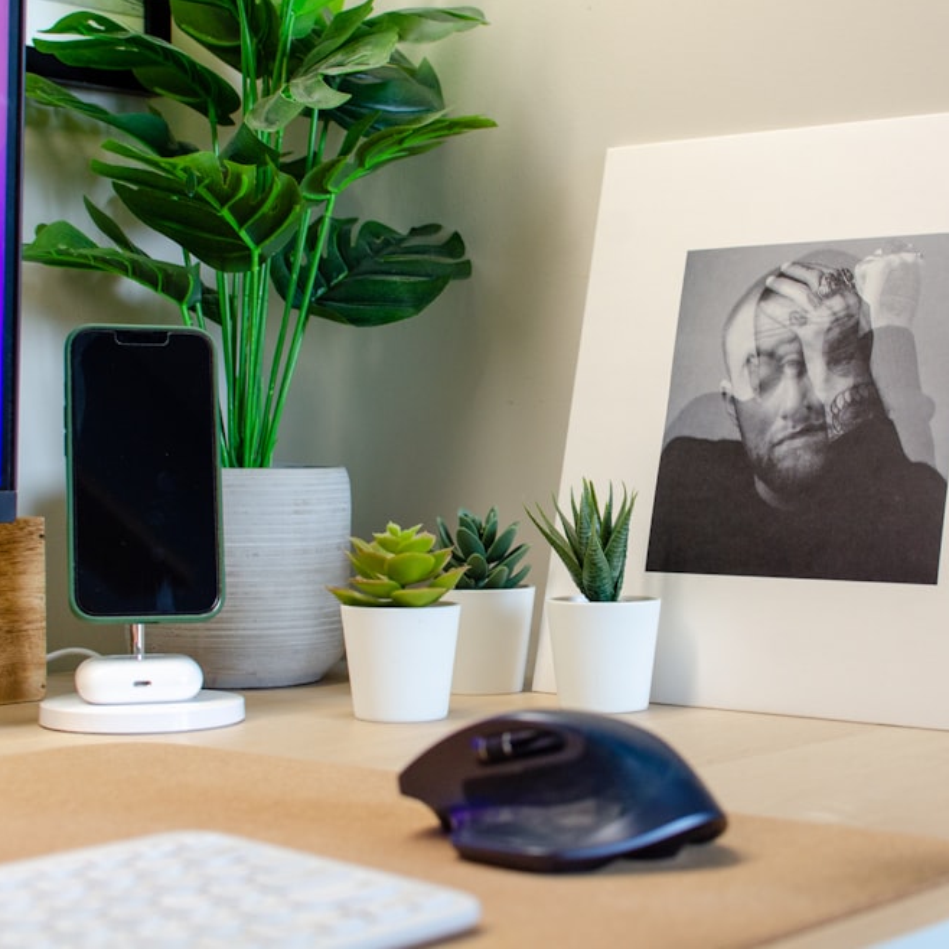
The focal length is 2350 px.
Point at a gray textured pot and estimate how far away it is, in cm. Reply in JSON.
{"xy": [274, 580], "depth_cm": 130.6}
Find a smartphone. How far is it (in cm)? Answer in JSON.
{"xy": [142, 473], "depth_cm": 119.8}
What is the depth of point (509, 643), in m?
1.266
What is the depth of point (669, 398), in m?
1.263
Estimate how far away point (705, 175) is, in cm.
128.3
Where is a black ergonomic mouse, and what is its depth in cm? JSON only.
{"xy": [560, 791], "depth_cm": 85.9}
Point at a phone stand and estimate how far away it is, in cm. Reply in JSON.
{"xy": [140, 695], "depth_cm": 117.0}
